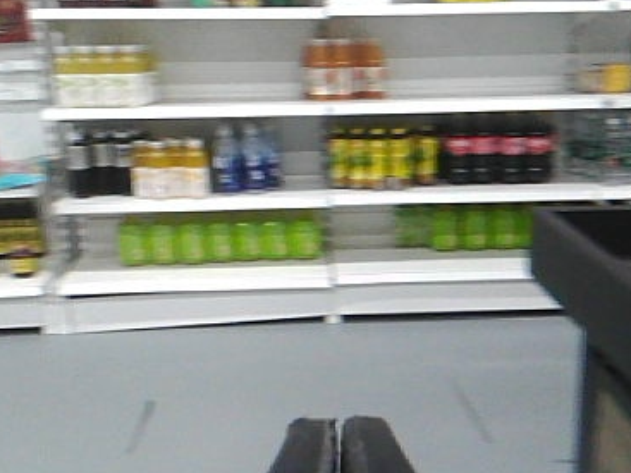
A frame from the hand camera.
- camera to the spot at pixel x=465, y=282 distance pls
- 2.824 m
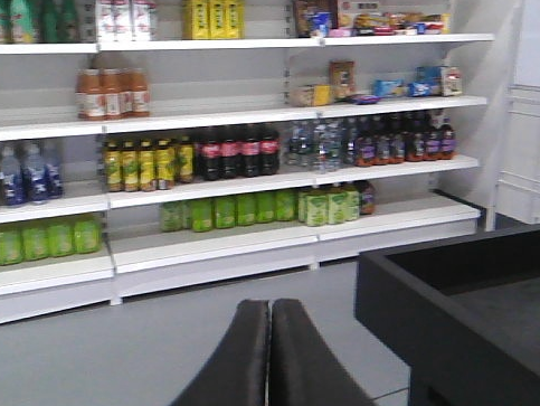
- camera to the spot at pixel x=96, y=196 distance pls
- 2.263 m
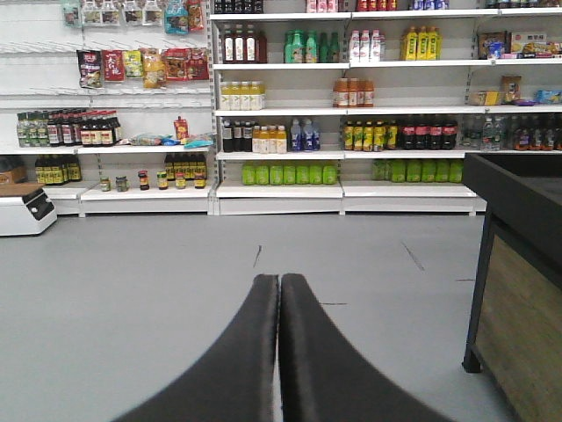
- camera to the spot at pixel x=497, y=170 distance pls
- 1.155 m
